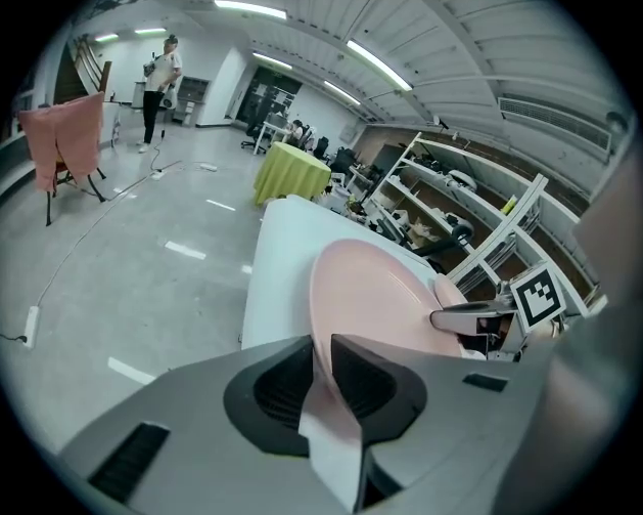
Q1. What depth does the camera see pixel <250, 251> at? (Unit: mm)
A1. 1183 millimeters.

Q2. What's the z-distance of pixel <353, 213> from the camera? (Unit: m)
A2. 2.390 meters.

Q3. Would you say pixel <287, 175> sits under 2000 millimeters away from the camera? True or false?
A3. True.

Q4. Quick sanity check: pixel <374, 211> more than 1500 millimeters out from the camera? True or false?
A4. True.

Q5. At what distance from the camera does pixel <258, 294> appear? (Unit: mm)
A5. 141 millimeters.

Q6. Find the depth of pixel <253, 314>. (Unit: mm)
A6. 127 millimeters.

